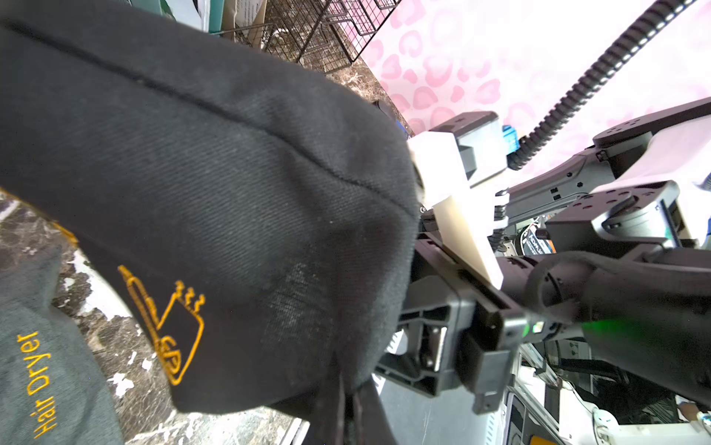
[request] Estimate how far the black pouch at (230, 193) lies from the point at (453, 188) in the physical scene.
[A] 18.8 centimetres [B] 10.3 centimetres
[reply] B
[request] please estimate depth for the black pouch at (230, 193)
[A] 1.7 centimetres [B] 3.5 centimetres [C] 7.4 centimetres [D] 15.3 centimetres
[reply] C
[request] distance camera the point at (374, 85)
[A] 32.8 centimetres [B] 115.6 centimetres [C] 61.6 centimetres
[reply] C
